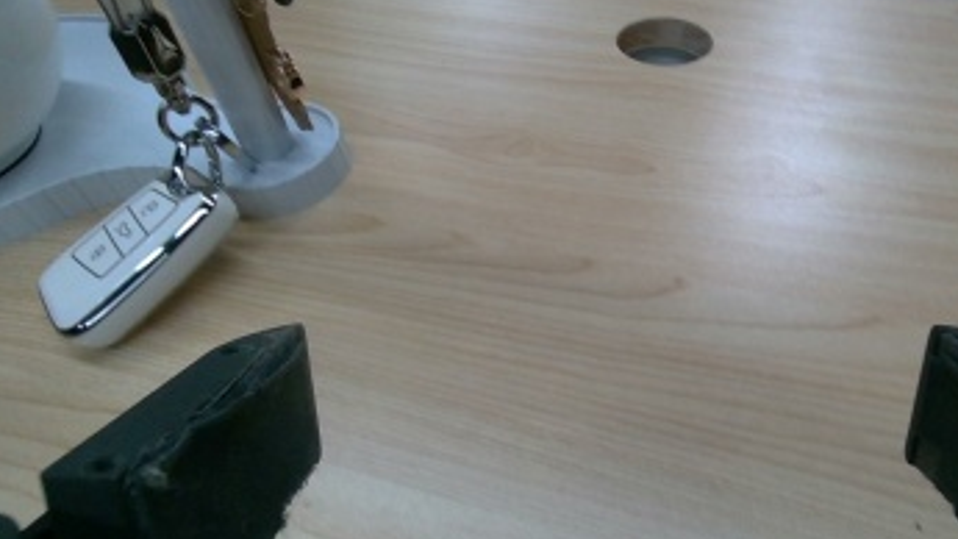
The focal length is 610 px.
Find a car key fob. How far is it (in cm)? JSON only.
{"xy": [131, 259], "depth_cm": 19.0}
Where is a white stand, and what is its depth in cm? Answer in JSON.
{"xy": [98, 154], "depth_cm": 24.4}
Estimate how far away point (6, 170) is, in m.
0.24
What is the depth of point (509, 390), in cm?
18.5
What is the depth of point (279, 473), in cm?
7.7
